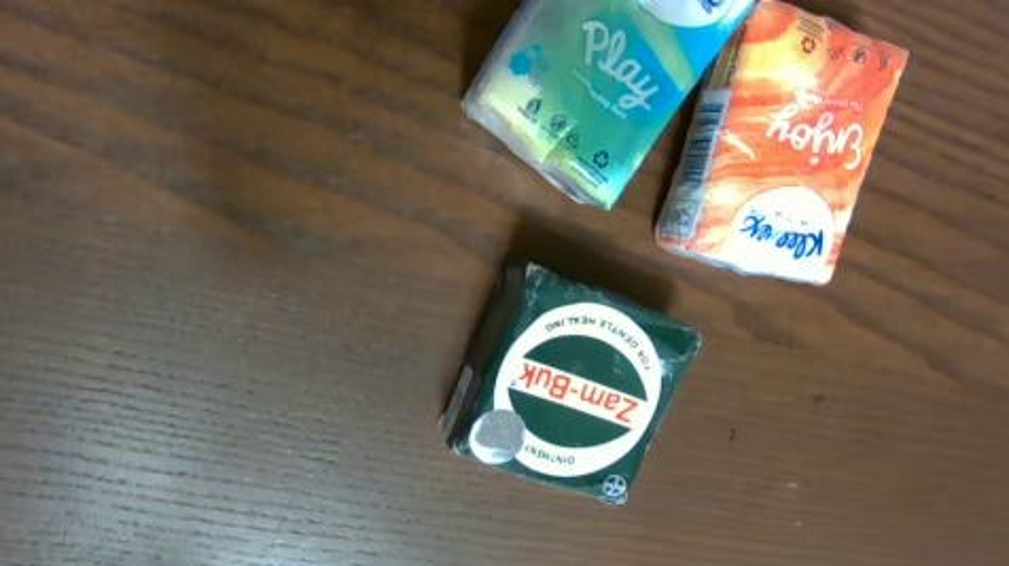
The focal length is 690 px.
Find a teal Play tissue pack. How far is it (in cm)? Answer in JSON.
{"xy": [598, 62], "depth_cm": 18.1}
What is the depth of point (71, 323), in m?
0.197
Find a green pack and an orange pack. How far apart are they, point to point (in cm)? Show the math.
Green pack: pixel (579, 359), depth ~ 20.6 cm
Orange pack: pixel (795, 96), depth ~ 20.0 cm
Difference across the image ~ 9.9 cm
Depth difference = 20.6 - 20.0 = 0.6 cm
Total distance = sqrt(difference across the image**2 + depth difference**2) = sqrt(9.9**2 + 0.6**2) = 9.9 cm
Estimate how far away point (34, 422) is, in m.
0.201
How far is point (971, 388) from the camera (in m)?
0.281
